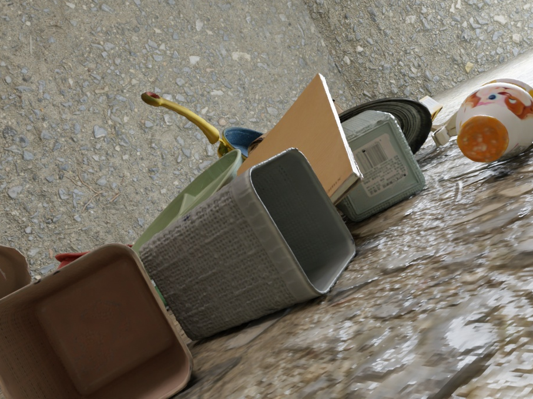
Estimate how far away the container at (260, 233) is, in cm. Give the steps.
Edge pixels: (167, 305), (333, 205)
Real size ≈ 13.6 cm
Size in pixels = √((333 − 167)² + (305 − 205)²) = 194 px
Focal length ≈ 540 px
Depth = focal length × real size / size in pixels = 540 × 13.6 / 194 = 37.9 cm
